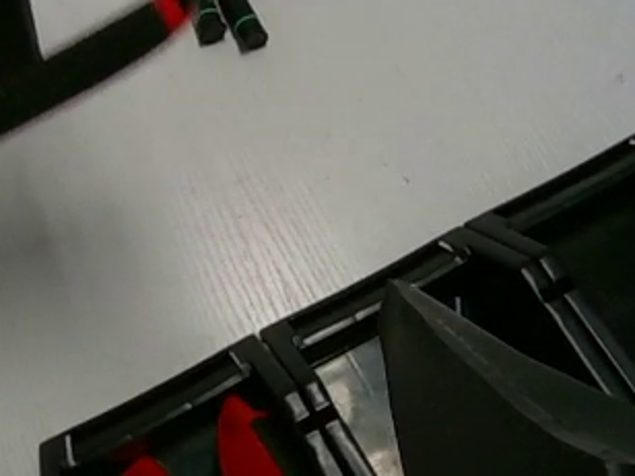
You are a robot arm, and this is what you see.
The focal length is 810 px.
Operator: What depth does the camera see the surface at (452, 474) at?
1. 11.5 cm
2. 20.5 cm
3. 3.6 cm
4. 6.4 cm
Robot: 1.
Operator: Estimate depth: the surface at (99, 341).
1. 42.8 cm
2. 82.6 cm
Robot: 1.
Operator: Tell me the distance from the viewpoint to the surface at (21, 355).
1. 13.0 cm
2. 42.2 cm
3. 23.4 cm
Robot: 2.
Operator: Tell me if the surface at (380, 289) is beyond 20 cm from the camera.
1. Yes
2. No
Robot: 1.
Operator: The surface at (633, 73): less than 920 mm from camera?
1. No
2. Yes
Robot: 2.
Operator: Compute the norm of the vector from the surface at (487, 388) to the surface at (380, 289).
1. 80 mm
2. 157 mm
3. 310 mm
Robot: 3.
